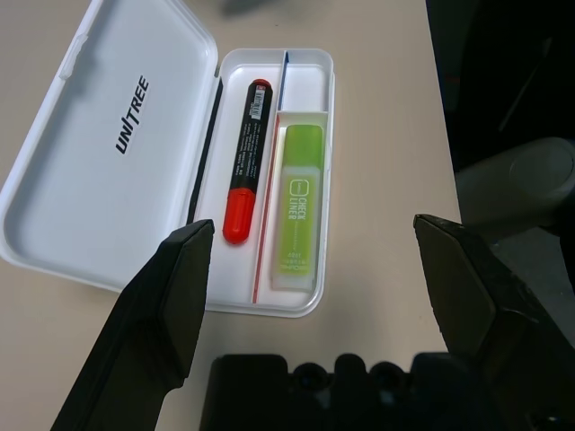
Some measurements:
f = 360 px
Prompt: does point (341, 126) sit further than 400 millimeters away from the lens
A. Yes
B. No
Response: B

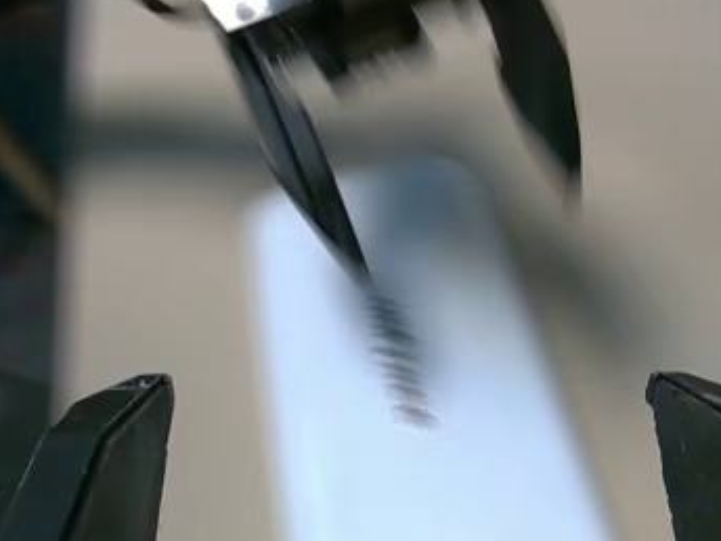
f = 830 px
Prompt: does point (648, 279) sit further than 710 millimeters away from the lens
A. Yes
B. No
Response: B

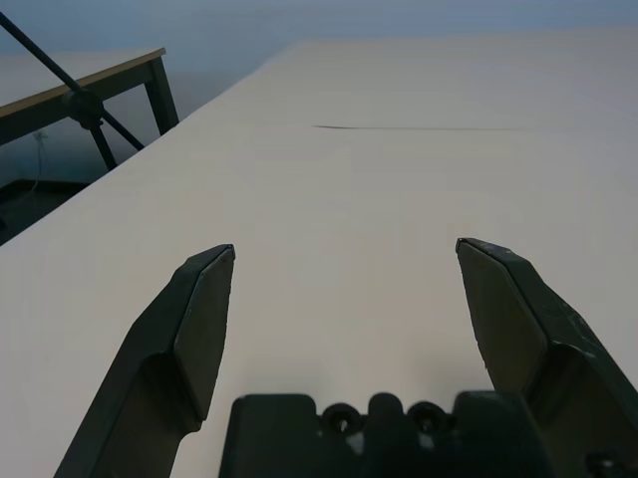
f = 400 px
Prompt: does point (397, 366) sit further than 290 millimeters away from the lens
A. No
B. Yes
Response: A

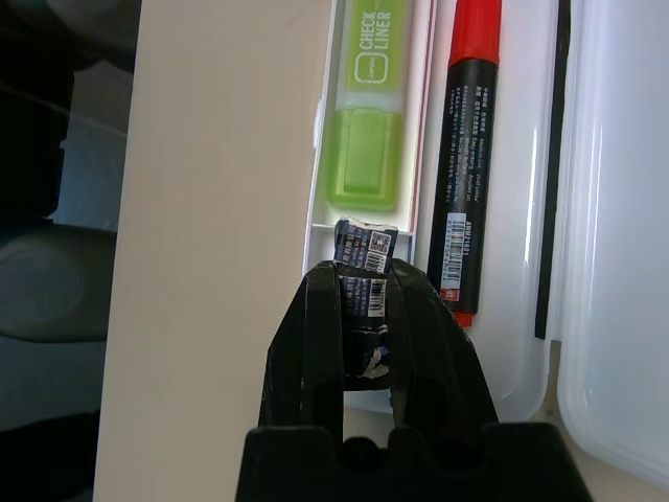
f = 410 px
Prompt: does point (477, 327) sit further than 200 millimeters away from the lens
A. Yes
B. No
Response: B

